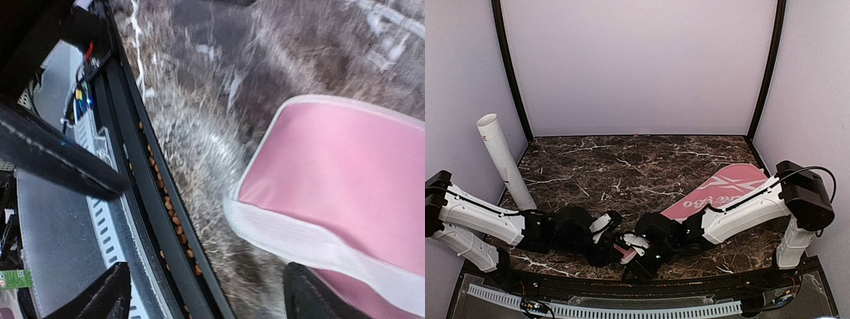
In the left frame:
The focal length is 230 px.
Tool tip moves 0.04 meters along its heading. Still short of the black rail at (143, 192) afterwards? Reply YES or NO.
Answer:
YES.
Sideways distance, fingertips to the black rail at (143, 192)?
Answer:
6 centimeters left, roughly.
